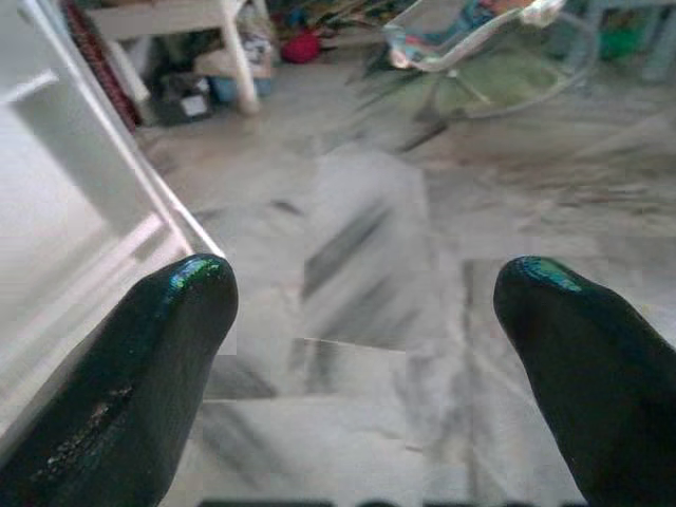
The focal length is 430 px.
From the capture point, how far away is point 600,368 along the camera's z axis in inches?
2.71

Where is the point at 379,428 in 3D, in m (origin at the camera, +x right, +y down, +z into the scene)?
(0.068, 0.320, 0.785)

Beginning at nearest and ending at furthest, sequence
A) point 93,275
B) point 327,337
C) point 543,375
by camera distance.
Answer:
1. point 543,375
2. point 93,275
3. point 327,337

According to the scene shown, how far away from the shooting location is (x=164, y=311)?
68 millimetres

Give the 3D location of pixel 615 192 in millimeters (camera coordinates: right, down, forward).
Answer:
(688, -153, 1079)

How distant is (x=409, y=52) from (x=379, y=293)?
79.9 cm

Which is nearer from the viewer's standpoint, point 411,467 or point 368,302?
point 411,467

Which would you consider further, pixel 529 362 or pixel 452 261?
pixel 452 261

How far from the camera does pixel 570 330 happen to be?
0.076m

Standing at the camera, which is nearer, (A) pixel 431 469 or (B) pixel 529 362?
(B) pixel 529 362

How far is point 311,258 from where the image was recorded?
1.065 meters

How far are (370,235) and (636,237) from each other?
612 mm

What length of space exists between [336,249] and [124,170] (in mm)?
533

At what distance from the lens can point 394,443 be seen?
2.510ft

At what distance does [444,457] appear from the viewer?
29.07 inches

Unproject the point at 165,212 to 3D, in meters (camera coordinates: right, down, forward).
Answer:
(-0.299, -0.068, 0.722)

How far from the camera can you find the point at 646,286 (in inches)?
34.89

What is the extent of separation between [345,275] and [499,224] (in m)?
0.399

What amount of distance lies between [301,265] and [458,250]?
1.243ft

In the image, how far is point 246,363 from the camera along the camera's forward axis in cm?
90.1

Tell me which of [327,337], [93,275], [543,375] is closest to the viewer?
[543,375]

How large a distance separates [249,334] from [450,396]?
43.9 cm

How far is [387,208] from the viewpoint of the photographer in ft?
3.769
